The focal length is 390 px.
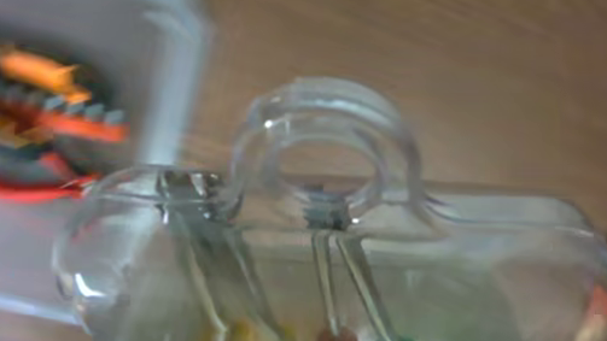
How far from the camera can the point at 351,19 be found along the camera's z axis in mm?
271

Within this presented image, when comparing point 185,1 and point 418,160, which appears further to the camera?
point 418,160

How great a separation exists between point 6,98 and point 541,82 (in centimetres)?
37.0

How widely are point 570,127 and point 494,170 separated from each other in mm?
67

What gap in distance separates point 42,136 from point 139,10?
0.350ft

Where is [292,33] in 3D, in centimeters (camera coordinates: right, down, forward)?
(-0.7, -9.4, 27.2)

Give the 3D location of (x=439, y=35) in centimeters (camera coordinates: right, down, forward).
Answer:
(9.7, -9.5, 27.5)

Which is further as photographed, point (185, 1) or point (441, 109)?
point (441, 109)

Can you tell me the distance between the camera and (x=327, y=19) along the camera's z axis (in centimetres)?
27.0

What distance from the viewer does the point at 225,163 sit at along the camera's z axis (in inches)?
11.45

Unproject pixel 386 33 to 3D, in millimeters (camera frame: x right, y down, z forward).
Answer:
(58, -96, 273)

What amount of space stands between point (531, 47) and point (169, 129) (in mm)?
268

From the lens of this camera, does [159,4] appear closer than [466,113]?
Yes

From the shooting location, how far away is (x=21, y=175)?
0.946ft

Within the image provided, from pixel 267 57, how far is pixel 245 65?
0.053 feet

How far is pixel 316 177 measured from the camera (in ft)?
0.970

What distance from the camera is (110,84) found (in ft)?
0.905

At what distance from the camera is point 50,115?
0.871 feet

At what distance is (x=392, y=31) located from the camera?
273 mm

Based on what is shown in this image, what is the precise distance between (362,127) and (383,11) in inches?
3.17

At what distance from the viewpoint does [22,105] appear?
0.261 metres
